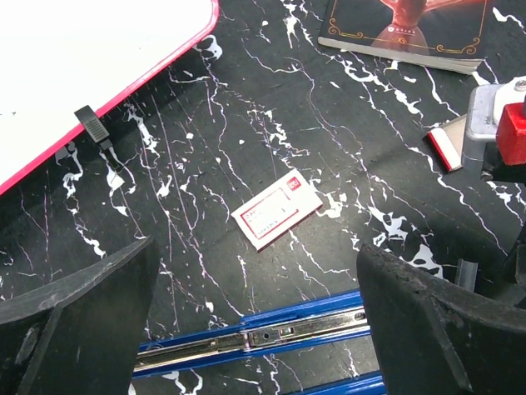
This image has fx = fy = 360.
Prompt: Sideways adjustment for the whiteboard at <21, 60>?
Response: Left by 17.7 centimetres.

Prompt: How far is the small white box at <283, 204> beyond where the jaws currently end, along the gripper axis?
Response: 11.1 centimetres.

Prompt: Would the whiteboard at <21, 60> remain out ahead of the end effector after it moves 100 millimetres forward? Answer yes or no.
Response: Yes.

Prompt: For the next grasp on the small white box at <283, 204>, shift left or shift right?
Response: Right.

